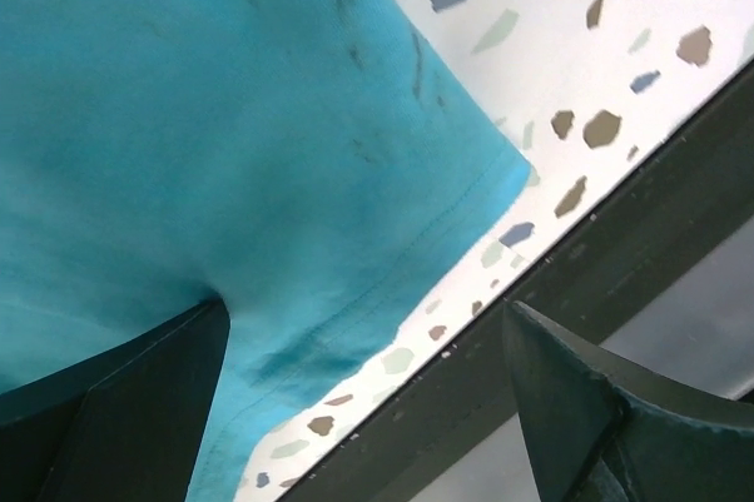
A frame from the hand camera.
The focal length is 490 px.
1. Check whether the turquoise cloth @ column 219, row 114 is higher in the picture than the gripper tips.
Yes.
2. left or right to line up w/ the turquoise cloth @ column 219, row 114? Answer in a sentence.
The side of the gripper that the turquoise cloth is on is the left.
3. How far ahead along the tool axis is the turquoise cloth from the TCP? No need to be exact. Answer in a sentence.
Depth-wise, along the approach, the turquoise cloth lies in front of the fingers by 11 mm.
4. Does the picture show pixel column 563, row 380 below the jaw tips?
Yes.
